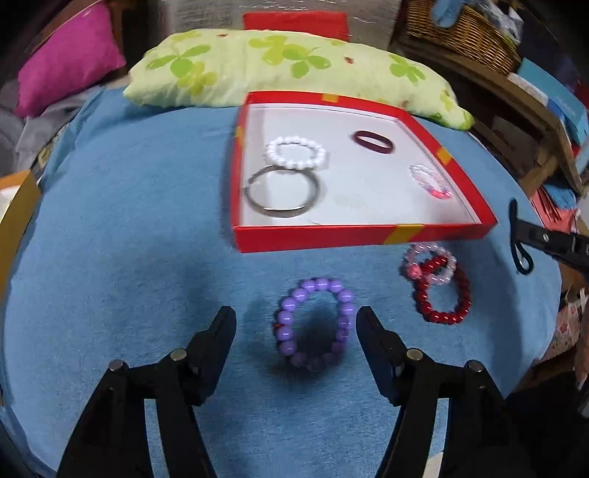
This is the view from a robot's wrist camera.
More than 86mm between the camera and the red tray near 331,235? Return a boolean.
true
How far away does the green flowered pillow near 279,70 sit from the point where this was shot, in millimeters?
291mm
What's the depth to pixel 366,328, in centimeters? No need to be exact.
10cm
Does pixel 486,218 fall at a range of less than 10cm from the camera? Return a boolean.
false
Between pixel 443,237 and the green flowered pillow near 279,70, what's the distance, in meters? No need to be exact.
0.36m
